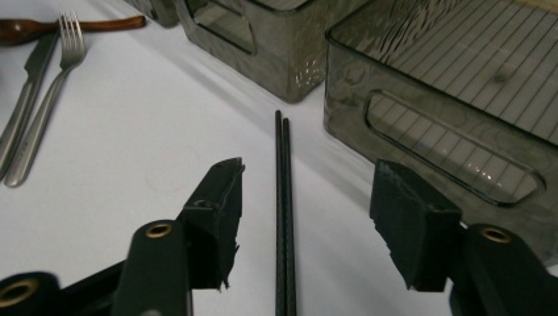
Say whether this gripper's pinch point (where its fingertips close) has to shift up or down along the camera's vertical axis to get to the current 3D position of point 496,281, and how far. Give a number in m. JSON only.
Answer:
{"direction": "down", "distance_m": 0.016}

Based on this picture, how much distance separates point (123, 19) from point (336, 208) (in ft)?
1.005

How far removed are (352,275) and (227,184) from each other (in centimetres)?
10.5

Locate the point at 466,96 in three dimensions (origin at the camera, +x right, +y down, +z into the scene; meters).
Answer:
(0.142, -0.046, 0.214)

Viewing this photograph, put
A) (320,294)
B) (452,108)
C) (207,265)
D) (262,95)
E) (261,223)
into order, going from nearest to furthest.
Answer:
(207,265), (452,108), (320,294), (261,223), (262,95)

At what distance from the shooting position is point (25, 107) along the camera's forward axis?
25.0cm

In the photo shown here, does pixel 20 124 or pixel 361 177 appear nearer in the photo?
pixel 361 177

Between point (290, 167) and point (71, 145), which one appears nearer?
point (290, 167)

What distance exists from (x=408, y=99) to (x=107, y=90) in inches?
9.98

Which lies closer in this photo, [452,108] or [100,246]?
[452,108]

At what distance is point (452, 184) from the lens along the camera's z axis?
0.497ft

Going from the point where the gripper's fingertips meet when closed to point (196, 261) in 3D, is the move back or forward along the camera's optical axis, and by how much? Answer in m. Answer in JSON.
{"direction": "back", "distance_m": 0.040}

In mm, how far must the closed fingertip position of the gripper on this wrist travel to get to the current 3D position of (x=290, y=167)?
82

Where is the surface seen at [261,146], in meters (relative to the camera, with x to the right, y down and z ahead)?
(-0.013, -0.008, 0.208)

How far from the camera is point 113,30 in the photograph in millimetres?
312

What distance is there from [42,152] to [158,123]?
0.094 meters

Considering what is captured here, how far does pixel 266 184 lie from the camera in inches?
7.47

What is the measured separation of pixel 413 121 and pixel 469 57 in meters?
0.089

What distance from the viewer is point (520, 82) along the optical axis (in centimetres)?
21.7

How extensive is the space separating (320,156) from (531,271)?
14.6 centimetres

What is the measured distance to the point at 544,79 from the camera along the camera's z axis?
0.217 m

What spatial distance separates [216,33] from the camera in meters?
0.236

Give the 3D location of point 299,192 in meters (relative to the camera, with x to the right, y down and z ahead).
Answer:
(0.013, 0.023, 0.184)

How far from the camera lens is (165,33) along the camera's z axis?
299 millimetres

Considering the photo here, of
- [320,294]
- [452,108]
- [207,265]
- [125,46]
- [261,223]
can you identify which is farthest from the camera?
[125,46]

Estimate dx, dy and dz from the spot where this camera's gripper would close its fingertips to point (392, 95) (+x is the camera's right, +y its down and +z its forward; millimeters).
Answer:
(47, -37, 27)

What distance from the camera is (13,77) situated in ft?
0.927
